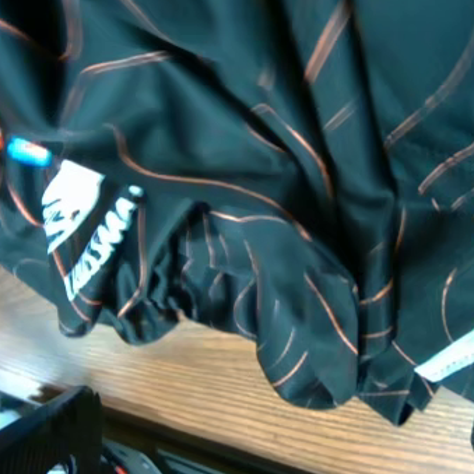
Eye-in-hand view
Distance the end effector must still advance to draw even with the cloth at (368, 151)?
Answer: Something like 0.045 metres.
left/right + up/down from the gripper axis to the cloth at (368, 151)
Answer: Correction is 0.021 metres to the right and 0.044 metres up.
